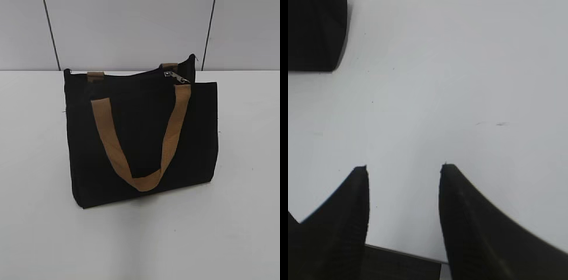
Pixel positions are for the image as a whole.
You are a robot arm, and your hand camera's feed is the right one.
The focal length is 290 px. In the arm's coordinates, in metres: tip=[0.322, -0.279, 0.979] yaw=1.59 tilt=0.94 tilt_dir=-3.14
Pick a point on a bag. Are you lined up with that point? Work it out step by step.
Bag: pixel (291, 36)
Spot straight below the gripper: (398, 248)
Error right in the image ≈ -0.137 m
Error up in the image ≈ 0.249 m
Image right, in the arm's axes = (cos(yaw), sin(yaw)) = (cos(1.59), sin(1.59)) = (-0.019, 1.000)
Image up, in the arm's axes = (-sin(yaw), cos(yaw)) = (-1.000, -0.019)
Move = error right × image right + error up × image up = -0.137 × (-0.019, 1.000) + 0.249 × (-1.000, -0.019) = (-0.246, -0.142) m
New position = tip + move = (0.322, -0.279) + (-0.246, -0.142) = (0.076, -0.421) m
Distance to move = √((-0.246)² + (-0.142)²) = 0.284 m
Lined up (within 0.02 m)? 0.284 ≥ 0.02, so no
